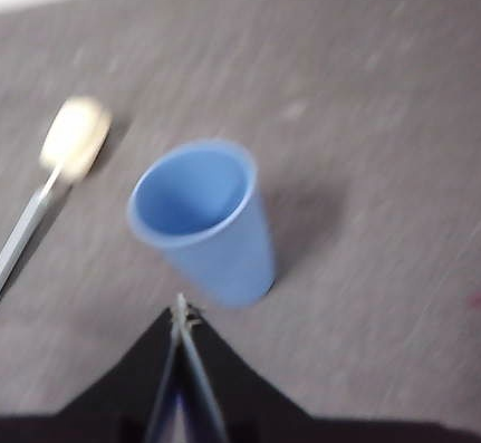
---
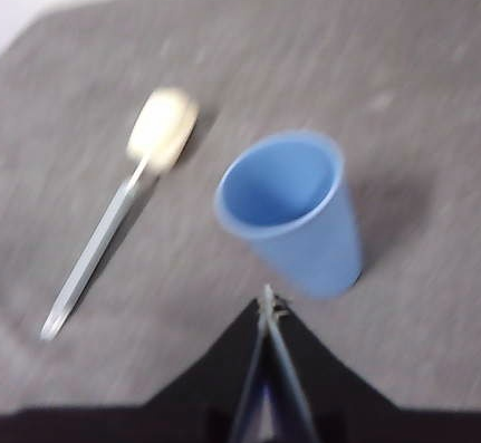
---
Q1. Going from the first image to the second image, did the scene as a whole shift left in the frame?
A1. No

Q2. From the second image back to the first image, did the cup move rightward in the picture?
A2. No

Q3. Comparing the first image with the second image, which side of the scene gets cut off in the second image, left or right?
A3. Right

